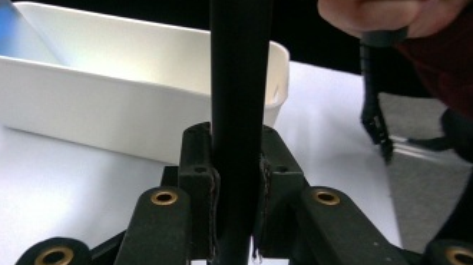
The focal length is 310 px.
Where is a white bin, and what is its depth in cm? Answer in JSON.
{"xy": [116, 100], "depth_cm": 25.0}
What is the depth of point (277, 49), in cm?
28.2
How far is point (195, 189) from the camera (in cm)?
7.8
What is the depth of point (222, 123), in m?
0.079
